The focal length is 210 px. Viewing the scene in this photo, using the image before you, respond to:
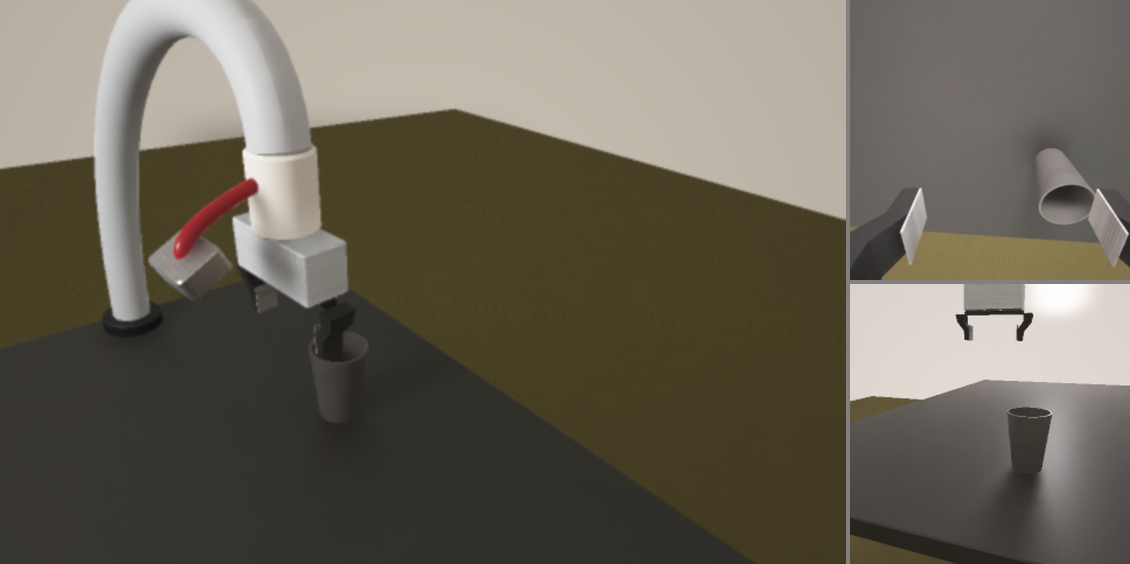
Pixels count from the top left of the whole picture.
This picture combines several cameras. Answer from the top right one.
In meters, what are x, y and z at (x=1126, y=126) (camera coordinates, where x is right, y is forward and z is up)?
(0.220, 0.348, 0.022)

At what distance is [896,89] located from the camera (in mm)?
323

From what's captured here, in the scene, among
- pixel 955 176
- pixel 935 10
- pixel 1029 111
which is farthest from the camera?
pixel 955 176

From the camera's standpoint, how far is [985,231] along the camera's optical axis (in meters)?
0.48

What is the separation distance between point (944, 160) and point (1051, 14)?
278 millimetres

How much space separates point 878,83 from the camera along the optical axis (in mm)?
319

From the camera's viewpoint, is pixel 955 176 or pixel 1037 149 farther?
pixel 955 176

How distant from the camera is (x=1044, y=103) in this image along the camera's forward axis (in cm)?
33.1

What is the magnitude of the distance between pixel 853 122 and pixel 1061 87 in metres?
0.34

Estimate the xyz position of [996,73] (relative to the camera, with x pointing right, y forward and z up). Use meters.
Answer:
(0.010, 0.310, 0.096)

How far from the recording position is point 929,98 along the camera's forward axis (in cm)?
32.9

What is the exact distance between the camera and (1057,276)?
2.09m

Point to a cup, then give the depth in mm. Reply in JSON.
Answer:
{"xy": [1063, 198], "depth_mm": 343}

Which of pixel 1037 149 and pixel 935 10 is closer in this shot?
pixel 935 10

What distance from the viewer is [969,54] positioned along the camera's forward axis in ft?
0.98

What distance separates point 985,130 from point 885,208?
0.28 metres

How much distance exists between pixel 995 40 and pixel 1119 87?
0.19 m

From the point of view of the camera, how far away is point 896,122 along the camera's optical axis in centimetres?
35.0
